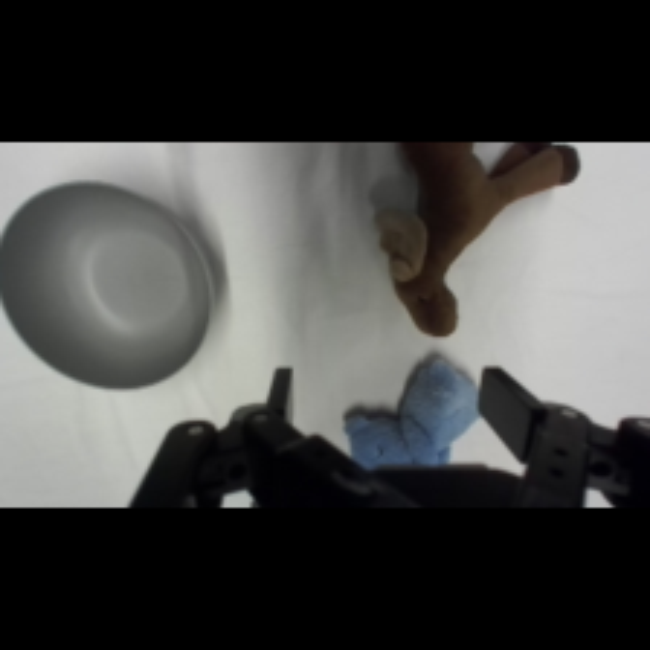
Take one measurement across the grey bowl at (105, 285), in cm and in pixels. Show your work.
Physical span ≈ 17.6 cm
Opposite edges: (105, 187), (105, 387)
Span in pixels = 387 - 187 = 200 px
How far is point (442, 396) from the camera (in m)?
0.342
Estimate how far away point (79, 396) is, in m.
0.383
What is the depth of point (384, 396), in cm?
38.9
